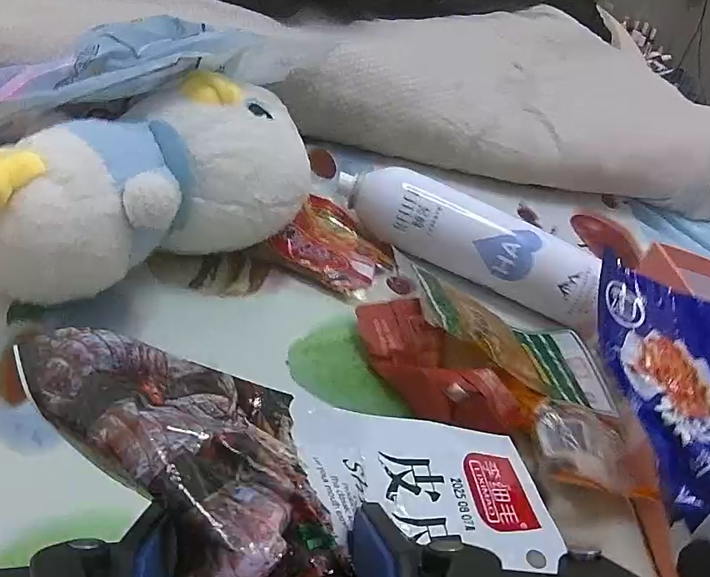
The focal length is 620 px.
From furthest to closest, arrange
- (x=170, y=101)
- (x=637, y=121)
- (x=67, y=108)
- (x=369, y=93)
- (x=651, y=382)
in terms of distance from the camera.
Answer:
(x=637, y=121)
(x=369, y=93)
(x=170, y=101)
(x=67, y=108)
(x=651, y=382)

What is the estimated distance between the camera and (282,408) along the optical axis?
0.534ft

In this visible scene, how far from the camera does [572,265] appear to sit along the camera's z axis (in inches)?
17.67

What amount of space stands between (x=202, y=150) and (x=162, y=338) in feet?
0.362

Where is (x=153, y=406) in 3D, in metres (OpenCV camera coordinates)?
(-0.045, 0.026, 0.134)

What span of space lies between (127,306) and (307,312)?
113 millimetres

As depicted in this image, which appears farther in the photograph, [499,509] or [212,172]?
[212,172]

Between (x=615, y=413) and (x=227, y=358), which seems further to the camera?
(x=615, y=413)

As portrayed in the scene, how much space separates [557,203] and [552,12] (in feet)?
1.343

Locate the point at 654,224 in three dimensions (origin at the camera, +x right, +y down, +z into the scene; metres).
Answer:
(0.365, -0.086, 0.695)

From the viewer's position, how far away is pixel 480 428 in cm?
33.0

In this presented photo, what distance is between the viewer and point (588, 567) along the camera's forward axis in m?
0.092

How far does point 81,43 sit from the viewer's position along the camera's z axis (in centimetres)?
35.5

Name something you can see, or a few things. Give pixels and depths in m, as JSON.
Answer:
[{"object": "dark snack bag", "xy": [186, 449], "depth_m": 0.128}]

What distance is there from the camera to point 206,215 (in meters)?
0.352

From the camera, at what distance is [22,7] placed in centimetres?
48.2

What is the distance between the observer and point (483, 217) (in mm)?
454

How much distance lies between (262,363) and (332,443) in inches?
7.51
